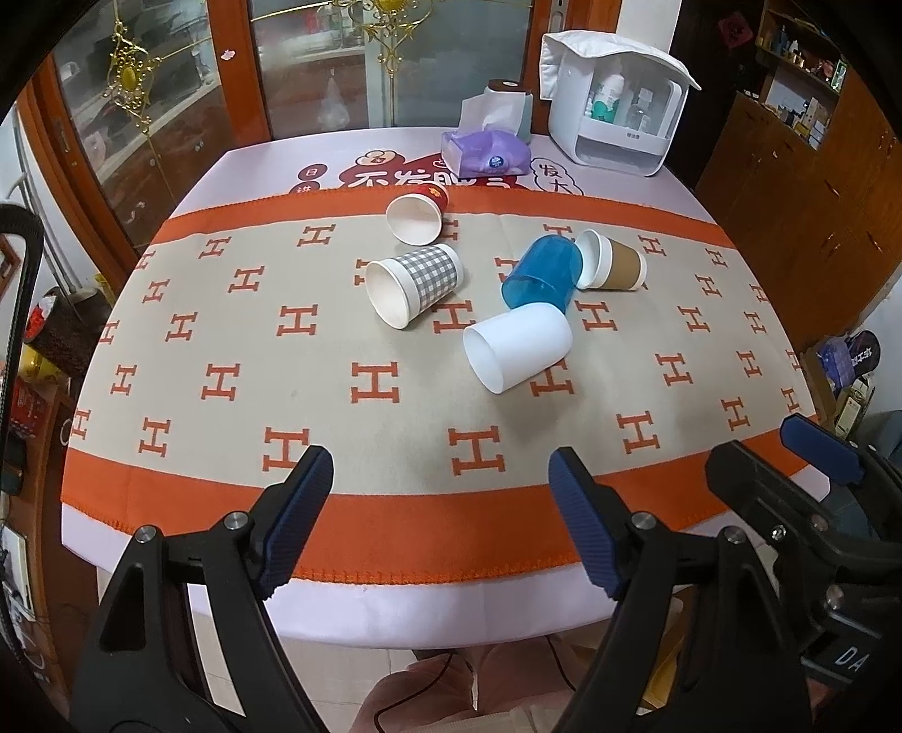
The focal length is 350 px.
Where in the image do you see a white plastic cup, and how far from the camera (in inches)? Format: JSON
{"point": [516, 345], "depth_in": 11.9}

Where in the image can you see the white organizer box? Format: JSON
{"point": [618, 113]}

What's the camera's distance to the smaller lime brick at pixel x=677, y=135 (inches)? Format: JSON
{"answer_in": null}

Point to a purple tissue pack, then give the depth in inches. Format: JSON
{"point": [485, 153], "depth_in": 20.3}

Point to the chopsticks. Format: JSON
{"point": null}

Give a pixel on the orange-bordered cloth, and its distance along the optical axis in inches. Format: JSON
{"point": [282, 367], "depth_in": 13.5}

